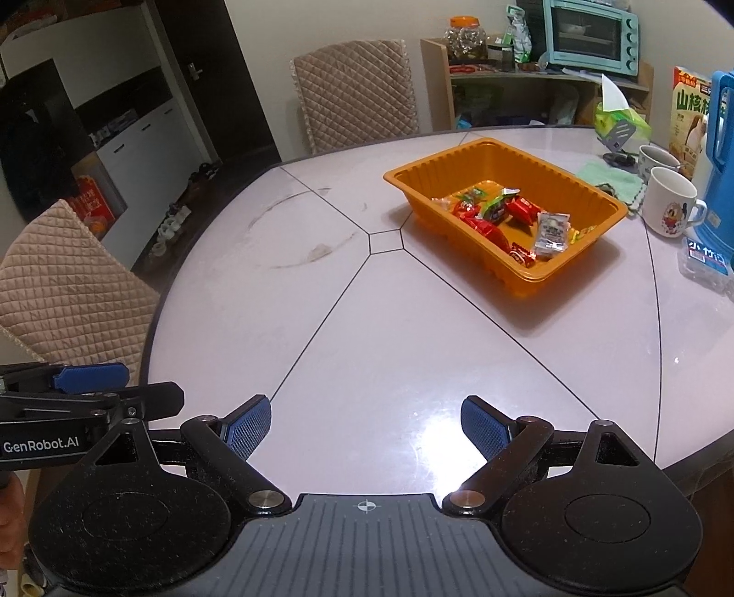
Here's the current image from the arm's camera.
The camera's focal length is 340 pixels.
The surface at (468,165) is 38 mm above the table.
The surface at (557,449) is 205 mm above the table.
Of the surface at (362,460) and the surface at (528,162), the surface at (362,460) is lower.
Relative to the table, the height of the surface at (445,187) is 18 mm.
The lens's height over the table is 296 mm.
